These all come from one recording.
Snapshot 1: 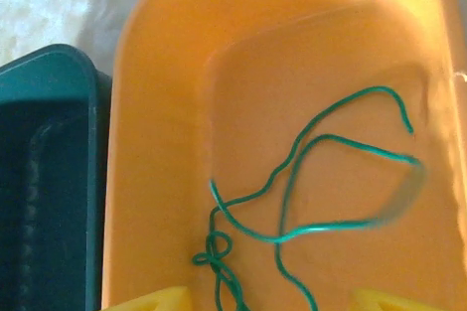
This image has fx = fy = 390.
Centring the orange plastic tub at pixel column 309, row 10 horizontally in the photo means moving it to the left.
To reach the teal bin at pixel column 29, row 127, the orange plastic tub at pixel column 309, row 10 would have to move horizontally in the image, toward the left.
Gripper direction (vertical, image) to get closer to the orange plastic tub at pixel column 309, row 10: up.
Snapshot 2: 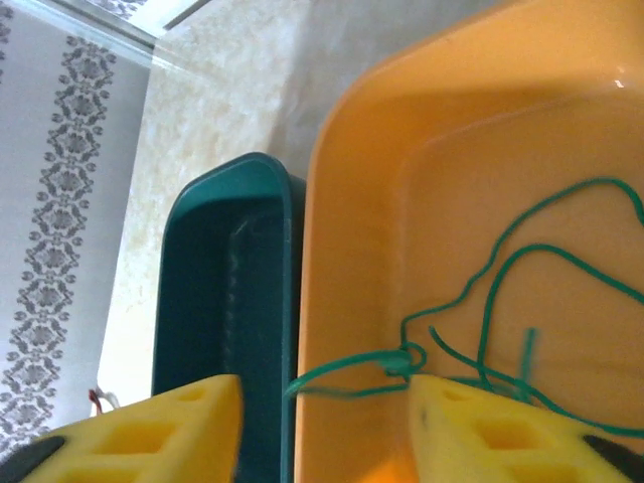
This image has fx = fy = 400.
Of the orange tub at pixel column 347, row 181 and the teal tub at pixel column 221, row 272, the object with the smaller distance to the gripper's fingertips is the orange tub.
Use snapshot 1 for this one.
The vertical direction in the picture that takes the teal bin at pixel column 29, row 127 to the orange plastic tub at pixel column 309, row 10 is up.
